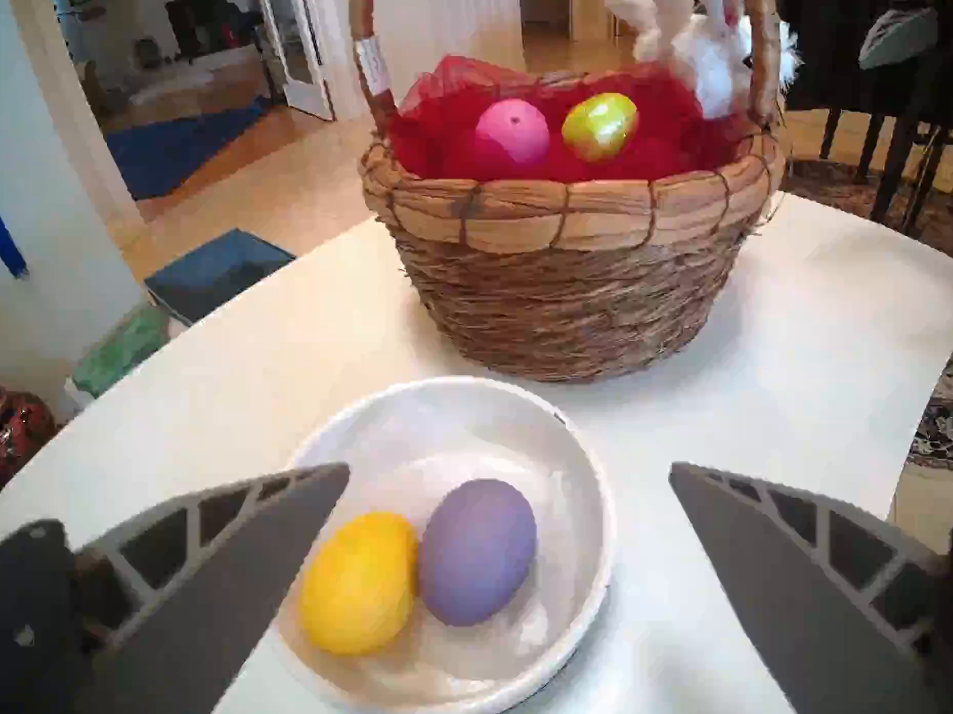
Q1. Hey, how wide's the purple egg at (480, 551)? Roughly is fine. Reply in plain English.
A1. The purple egg at (480, 551) is approximately 4 centimetres in width.

Q2. I'm curious how wide the yellow-green egg at (600, 124) is. Roughly is fine. Reply in plain English.
A2. The real width of the yellow-green egg at (600, 124) is roughly 4 centimetres.

Q3. Nearer to camera: the white bowl at (569, 449), or the yellow egg at (356, 581)? Reply in plain English.
A3. From the camera's viewpoint, the closer of the white bowl at (569, 449) and the yellow egg at (356, 581) is the yellow egg.

Q4. Which of the two, the purple egg at (480, 551) or the white plush bunny at (715, 52), is further from the camera? Reply in plain English.
A4. From the camera's viewpoint, the farther of the purple egg at (480, 551) and the white plush bunny at (715, 52) is the white plush bunny.

Q5. Not the pixel distance, the real one: how far is the pink egg at (513, 131) from the purple egg at (480, 551)? Roughly is fine. Reply in plain English.
A5. The pink egg at (513, 131) and the purple egg at (480, 551) are 19 centimetres apart.

